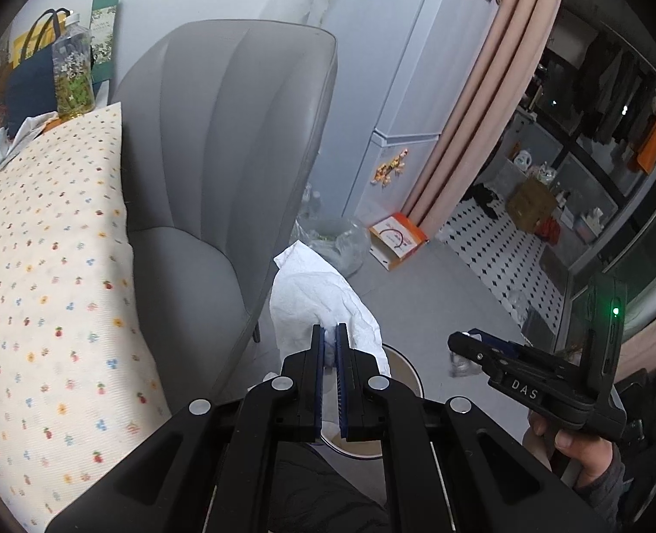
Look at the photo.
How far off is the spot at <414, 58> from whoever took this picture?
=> 55.0 centimeters
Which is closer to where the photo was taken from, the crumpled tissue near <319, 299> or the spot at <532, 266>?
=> The crumpled tissue near <319, 299>
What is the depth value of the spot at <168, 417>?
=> 13.9 centimeters
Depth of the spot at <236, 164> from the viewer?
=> 39.5 centimeters
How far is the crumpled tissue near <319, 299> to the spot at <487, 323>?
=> 136.5 centimeters
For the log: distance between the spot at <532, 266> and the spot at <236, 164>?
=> 218.8 centimeters
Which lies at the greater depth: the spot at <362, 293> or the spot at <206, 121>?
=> The spot at <362, 293>
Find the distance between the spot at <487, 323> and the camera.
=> 117.5 centimeters
